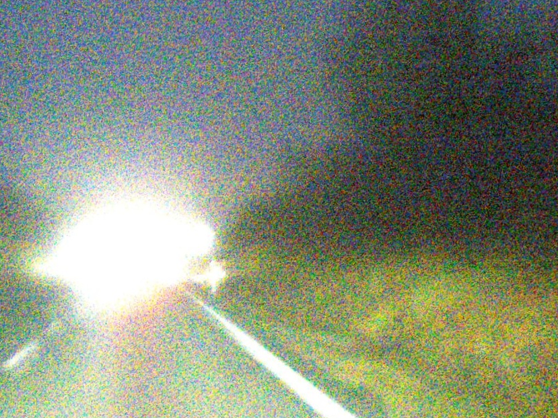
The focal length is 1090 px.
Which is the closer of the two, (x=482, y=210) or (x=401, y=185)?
(x=482, y=210)

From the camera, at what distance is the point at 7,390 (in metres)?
11.6

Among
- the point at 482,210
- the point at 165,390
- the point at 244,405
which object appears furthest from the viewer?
the point at 482,210

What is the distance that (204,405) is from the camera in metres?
11.0

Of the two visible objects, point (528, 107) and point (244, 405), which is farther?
point (528, 107)

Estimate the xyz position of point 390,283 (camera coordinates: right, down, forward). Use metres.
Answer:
(2.87, 1.86, 28.84)

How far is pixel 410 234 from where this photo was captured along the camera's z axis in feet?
105

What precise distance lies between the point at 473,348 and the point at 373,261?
17.6 metres

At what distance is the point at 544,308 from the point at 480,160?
10.8 metres

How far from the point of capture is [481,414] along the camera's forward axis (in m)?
11.1

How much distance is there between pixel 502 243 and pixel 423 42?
30.3ft

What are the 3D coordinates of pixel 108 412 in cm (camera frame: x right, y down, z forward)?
(-161, 184, 1014)

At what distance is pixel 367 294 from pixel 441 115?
4.96 meters

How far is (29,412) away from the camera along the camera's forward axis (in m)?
9.59

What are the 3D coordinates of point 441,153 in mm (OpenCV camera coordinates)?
(4268, -1388, 29520)

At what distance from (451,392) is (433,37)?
20.5 meters

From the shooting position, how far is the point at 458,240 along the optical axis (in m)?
27.5

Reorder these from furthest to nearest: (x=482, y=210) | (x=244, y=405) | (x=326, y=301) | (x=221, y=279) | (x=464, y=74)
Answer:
(x=221, y=279)
(x=326, y=301)
(x=464, y=74)
(x=482, y=210)
(x=244, y=405)

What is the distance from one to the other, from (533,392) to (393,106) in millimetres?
18081

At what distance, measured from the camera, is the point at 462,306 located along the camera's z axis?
2200 cm

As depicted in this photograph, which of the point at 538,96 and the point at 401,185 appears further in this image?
the point at 401,185

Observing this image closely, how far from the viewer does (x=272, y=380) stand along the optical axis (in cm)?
1300

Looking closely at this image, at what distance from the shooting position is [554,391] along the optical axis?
14.4 metres
